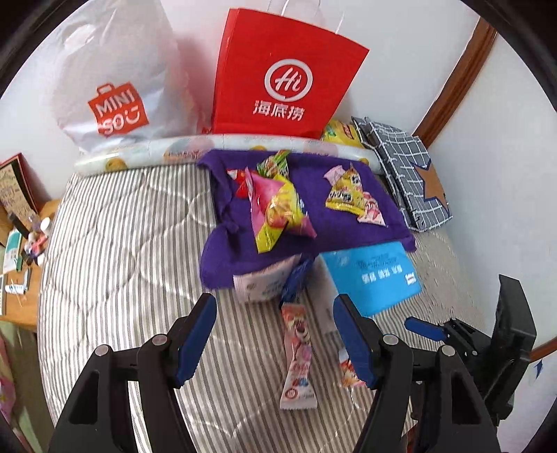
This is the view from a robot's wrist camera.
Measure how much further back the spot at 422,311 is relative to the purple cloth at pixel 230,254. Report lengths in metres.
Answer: 0.073
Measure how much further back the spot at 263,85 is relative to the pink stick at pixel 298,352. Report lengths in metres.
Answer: 0.084
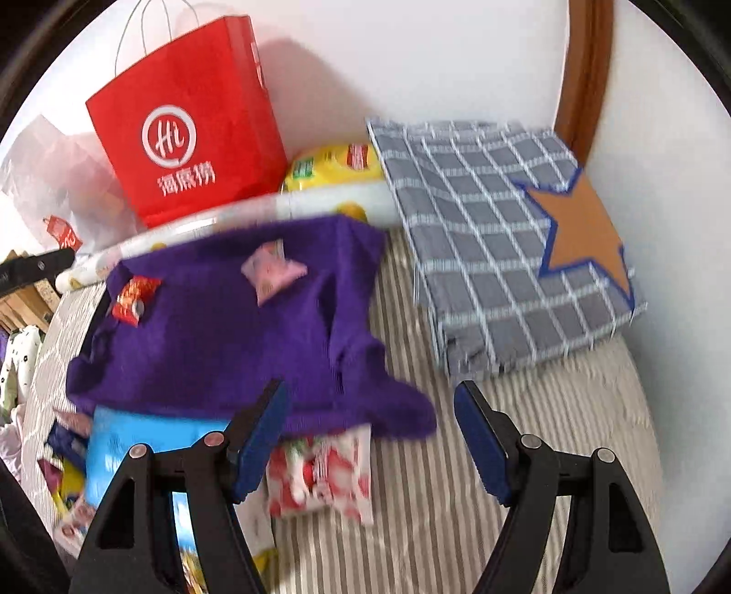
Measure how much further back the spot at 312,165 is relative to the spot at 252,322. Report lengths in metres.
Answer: 0.084
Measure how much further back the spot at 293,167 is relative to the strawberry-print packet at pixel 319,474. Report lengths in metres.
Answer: 0.174
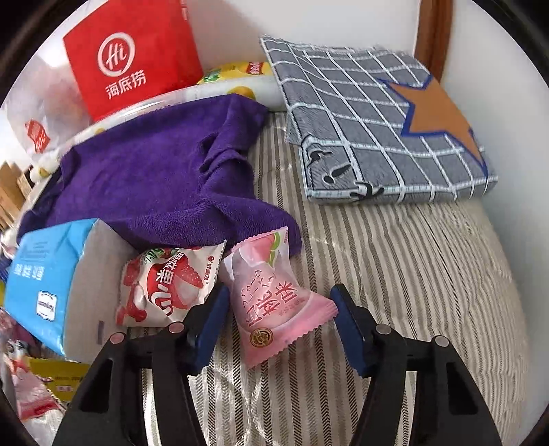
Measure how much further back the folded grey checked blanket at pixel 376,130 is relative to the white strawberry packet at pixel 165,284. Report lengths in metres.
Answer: 0.066
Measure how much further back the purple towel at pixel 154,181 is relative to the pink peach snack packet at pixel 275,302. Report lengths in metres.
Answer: 0.077
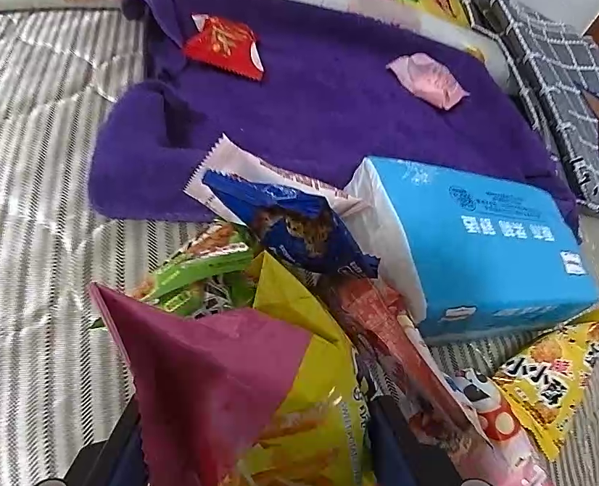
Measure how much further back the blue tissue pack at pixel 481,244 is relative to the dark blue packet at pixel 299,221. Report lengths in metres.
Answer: 0.038
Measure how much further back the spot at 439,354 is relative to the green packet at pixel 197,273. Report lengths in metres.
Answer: 0.083
